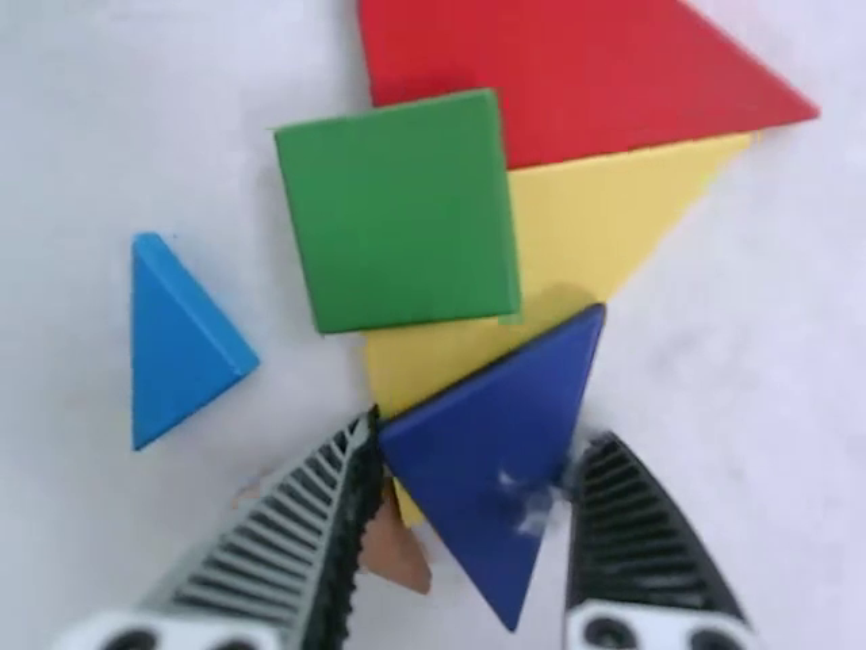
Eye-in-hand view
If a horizontal line sweeps down the photo from its top edge, which would it touch first, the dark blue triangle at (493, 446) or the green square? Return JSON.
Answer: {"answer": "the green square"}
Sweeping your gaze up the frame from its lower edge, which would you notice first, the dark blue triangle at (493, 446) or the green square? Return JSON.
Answer: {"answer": "the dark blue triangle"}
From the camera's spot, on which side of the green square should I tell someone to look for the yellow triangle at (596, 225), right or left? Return JSON.
Answer: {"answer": "right"}
Were the yellow triangle at (596, 225) swapped with the green square, would the yellow triangle at (596, 225) move toward the left side of the frame? Return JSON.
Answer: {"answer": "yes"}
